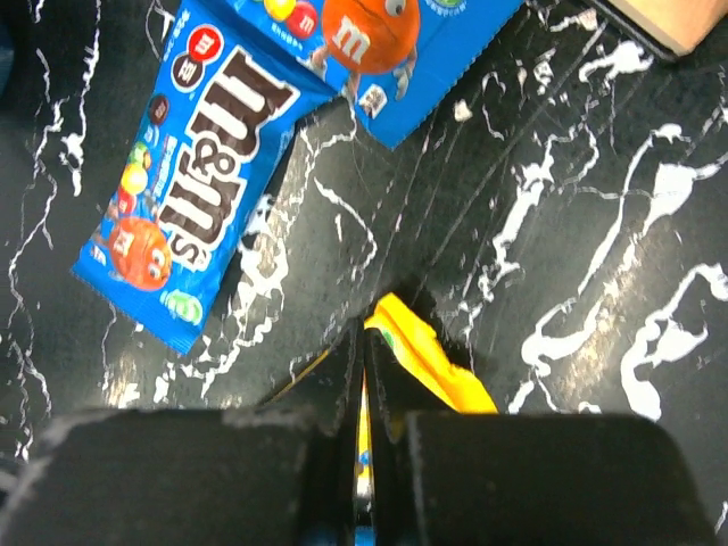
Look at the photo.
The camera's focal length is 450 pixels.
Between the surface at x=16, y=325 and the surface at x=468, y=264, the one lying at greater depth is the surface at x=16, y=325.
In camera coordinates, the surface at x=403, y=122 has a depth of 14.7 centimeters.
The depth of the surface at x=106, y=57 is 17.7 centimeters.
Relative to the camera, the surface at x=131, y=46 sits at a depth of 17.4 centimeters.
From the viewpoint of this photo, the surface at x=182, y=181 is 16.6 centimeters away.
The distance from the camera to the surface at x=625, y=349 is 18.0 centimeters.
